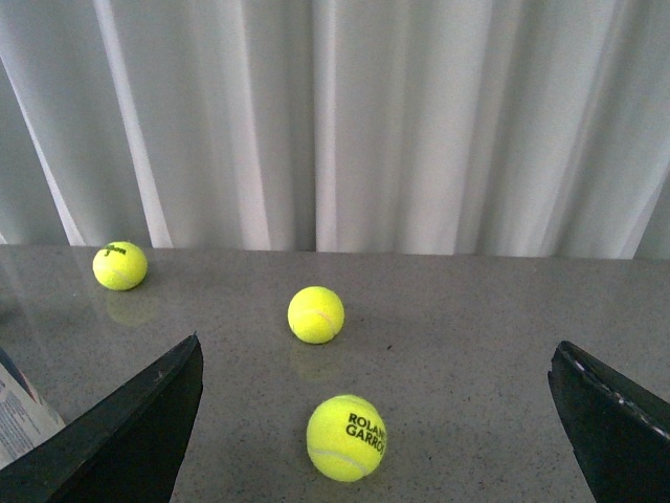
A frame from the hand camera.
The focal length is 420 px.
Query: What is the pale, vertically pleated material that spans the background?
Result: It is a curtain.
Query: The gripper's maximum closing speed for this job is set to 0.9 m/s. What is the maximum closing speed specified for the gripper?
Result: 0.9 m/s
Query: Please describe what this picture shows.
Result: Three yellow-green tennis balls rest on a dark grey speckled surface in front of a pale curtain, with a dark gripper finger visible on each side and a partly visible white object at the left edge.
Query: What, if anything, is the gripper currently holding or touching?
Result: Nothing
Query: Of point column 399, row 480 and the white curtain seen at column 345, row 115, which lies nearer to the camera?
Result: Point column 399, row 480.
